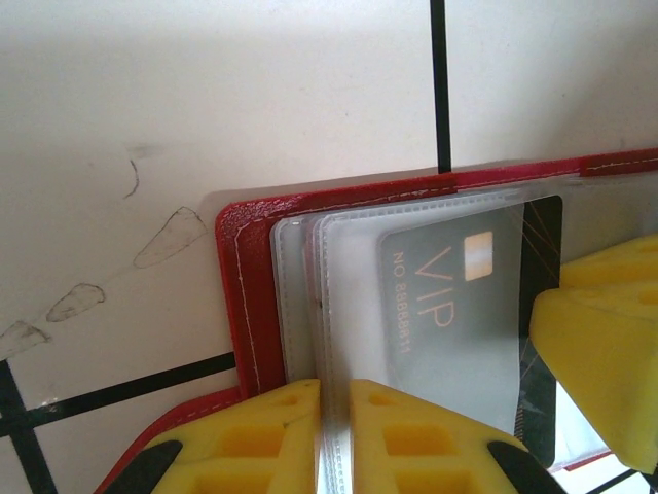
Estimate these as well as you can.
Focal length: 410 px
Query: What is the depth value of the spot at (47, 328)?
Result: 3.0 inches
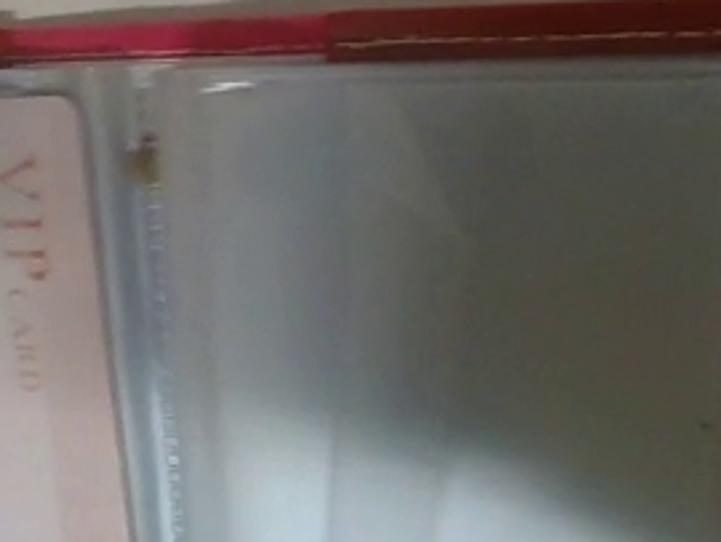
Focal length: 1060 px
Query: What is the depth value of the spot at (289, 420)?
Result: 4.7 inches
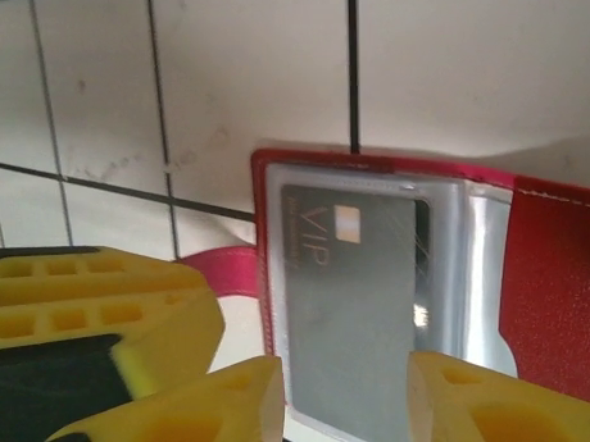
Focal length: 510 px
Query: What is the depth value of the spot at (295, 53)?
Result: 6.6 inches
